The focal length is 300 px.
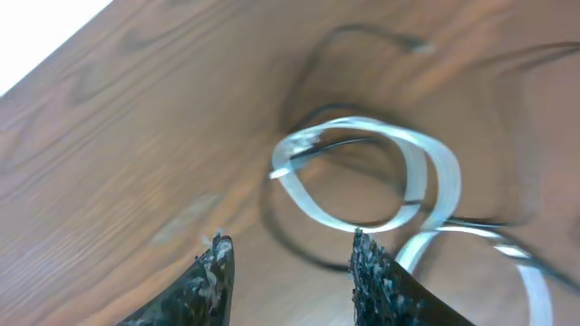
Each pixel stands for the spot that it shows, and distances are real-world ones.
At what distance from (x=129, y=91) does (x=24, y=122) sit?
16.2 centimetres

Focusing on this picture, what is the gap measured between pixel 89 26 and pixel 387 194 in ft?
1.397

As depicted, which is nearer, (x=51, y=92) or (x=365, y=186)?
(x=365, y=186)

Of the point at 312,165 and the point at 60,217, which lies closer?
the point at 312,165

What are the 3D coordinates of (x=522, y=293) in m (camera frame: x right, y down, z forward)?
(0.171, 0.096, 0.212)

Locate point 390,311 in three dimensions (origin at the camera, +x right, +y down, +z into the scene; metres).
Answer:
(0.024, 0.035, 0.069)

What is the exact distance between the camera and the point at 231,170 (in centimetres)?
29.0

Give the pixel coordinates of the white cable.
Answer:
(442,156)

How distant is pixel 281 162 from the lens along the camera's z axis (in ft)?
0.915

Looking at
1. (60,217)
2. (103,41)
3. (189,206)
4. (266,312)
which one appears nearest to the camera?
(266,312)

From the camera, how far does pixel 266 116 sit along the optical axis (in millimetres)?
293

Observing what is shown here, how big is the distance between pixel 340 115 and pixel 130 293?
27.1 centimetres

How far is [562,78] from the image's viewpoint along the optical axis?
0.233 m

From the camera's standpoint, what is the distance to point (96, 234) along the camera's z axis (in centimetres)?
31.6

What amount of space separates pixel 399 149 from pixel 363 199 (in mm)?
53

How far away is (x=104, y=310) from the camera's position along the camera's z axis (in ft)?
0.970

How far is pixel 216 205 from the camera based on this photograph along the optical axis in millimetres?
287

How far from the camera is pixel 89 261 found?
312 millimetres
